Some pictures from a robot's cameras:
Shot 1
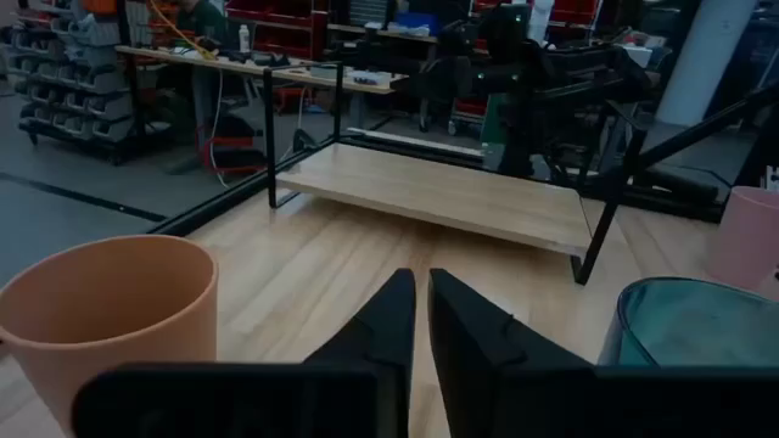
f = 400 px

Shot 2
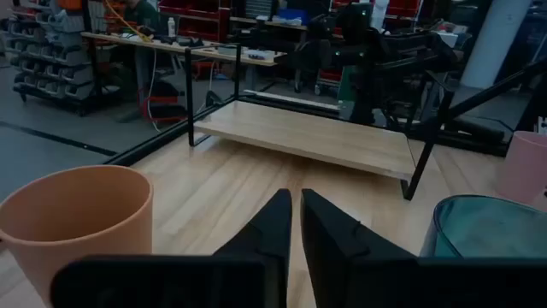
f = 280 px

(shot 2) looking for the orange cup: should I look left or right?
left

